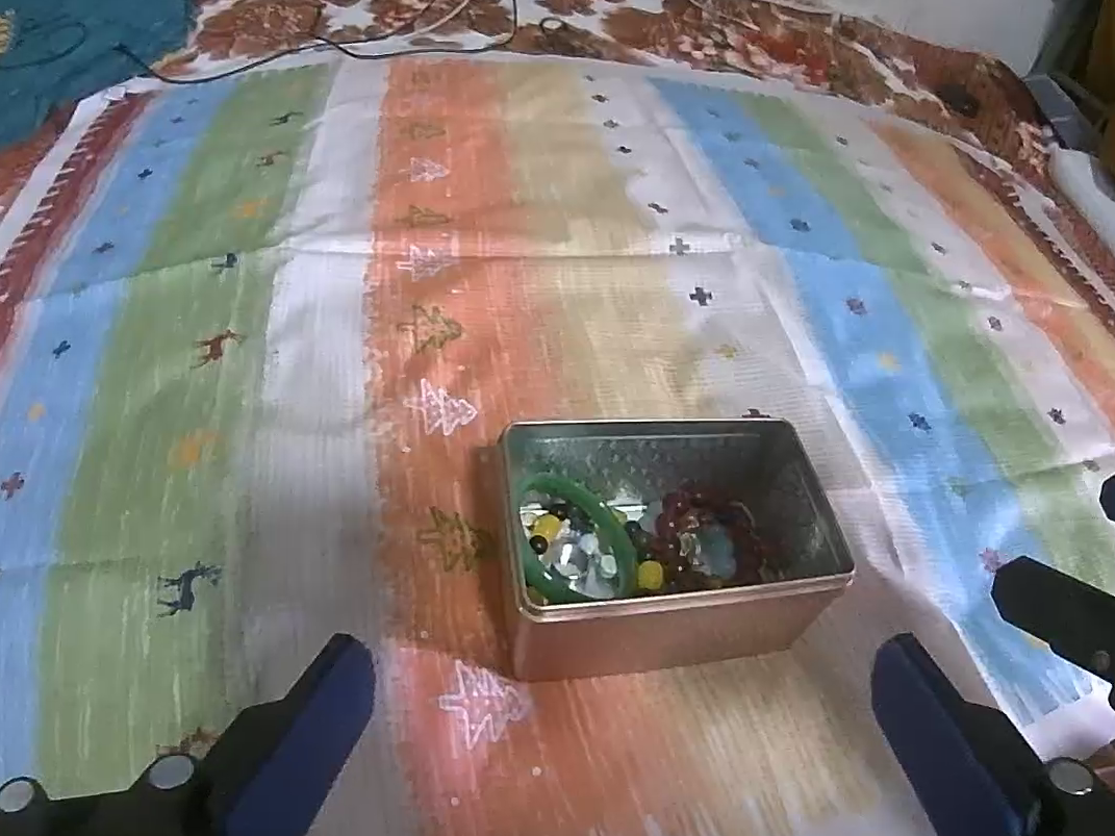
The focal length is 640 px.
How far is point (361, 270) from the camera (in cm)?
39.3
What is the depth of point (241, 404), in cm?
31.2
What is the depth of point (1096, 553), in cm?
39.3
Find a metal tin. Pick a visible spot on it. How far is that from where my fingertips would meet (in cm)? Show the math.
Where the fingertips would meet: at (621, 634), depth ≈ 13.1 cm
Metal tin: at (752, 460), depth ≈ 32.0 cm
Forward = object depth − fingertip depth = 32.0 − 13.1 = 18.9 cm
Right of the fingertips ≈ 6.6 cm
Down from the fingertips ≈ -3.9 cm
Total distance = √(forward² + right² + down²) = √(18.9² + 6.6² + (-3.9)²) = 20.4 cm
